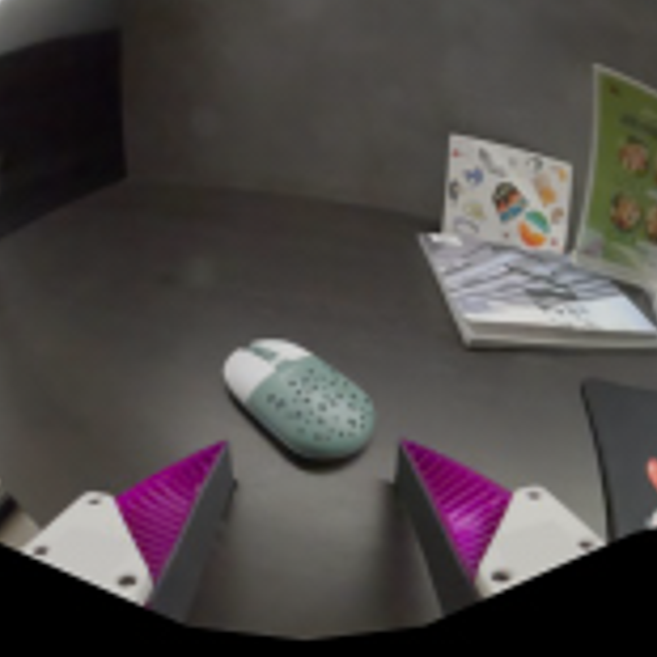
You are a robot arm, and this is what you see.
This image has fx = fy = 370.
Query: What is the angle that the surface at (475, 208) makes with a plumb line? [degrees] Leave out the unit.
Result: 16
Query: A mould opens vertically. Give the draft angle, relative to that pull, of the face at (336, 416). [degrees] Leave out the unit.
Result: 73
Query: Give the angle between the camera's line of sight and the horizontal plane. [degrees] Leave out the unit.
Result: 36
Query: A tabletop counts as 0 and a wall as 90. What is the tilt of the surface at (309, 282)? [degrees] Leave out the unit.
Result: 0
